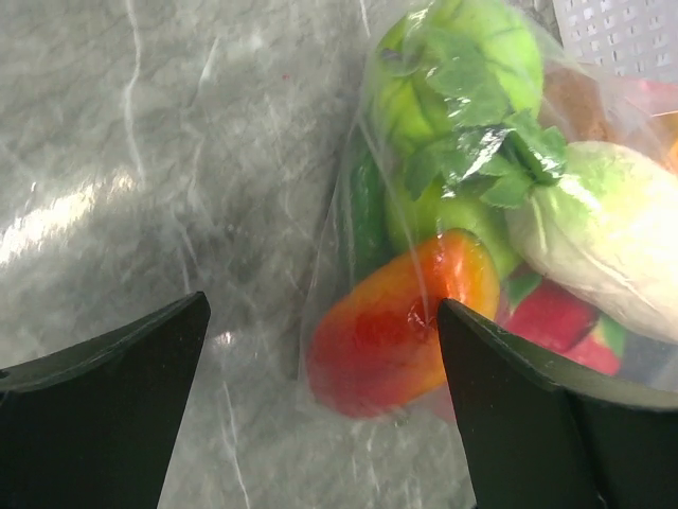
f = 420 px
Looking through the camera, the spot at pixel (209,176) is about 8.1 in away.
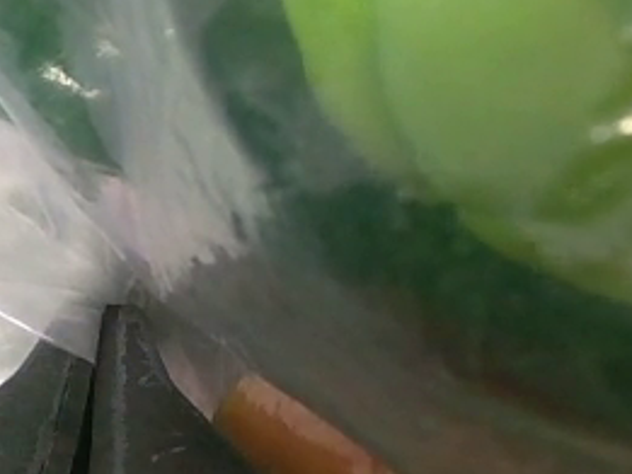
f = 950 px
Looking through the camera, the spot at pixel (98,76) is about 5.1 in away.
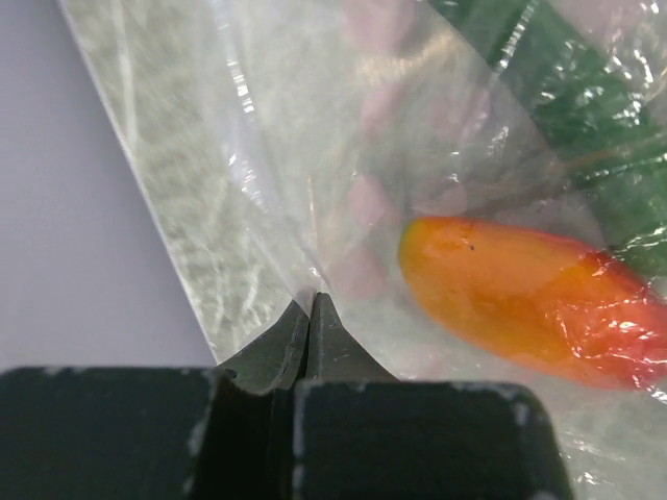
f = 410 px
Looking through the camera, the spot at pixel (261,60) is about 7.8 in away.
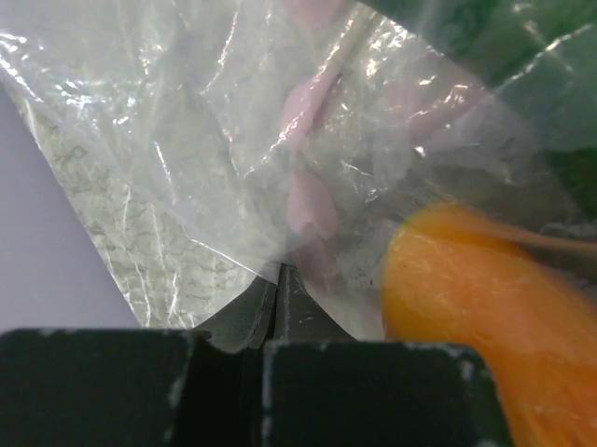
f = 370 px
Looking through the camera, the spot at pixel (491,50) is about 3.5 in away.
